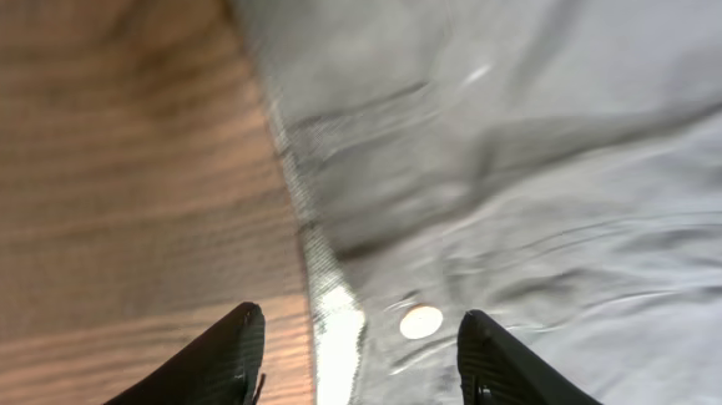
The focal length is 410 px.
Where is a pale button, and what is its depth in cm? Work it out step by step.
Location: (419, 324)
Edges: (400, 322), (442, 322)
Size in pixels = 442 − 400 = 42 px
Real size ≈ 2.0 cm
Depth = focal length × real size / size in pixels = 410 × 2.0 / 42 = 19.5 cm
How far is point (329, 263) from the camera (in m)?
0.16
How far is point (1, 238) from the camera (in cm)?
13.2
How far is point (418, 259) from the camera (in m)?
0.17
